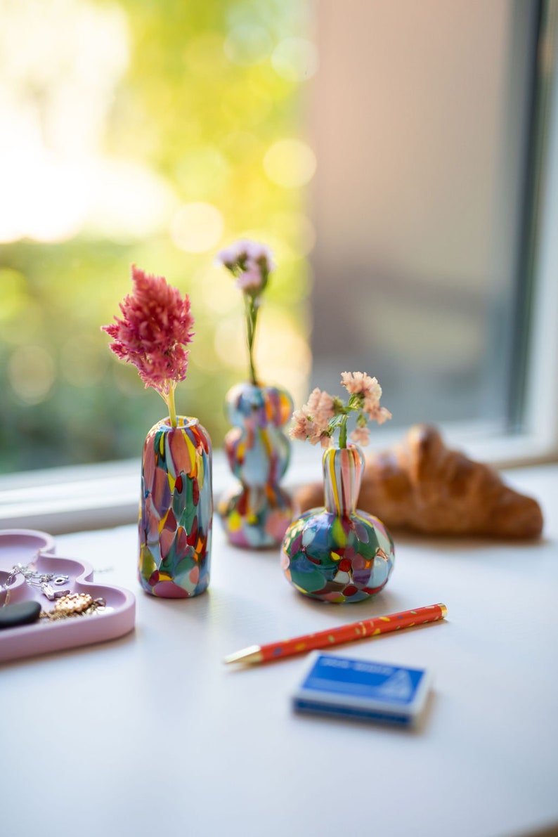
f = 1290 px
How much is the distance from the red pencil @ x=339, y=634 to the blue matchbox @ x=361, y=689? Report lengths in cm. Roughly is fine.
Roughly 5 cm
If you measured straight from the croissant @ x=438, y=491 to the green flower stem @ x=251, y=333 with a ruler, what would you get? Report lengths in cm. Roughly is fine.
Roughly 14 cm
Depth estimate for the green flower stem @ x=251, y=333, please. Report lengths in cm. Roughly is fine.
Roughly 69 cm
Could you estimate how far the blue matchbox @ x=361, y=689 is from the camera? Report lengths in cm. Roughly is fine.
Roughly 52 cm
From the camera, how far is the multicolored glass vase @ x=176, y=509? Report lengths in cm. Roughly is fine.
Roughly 61 cm
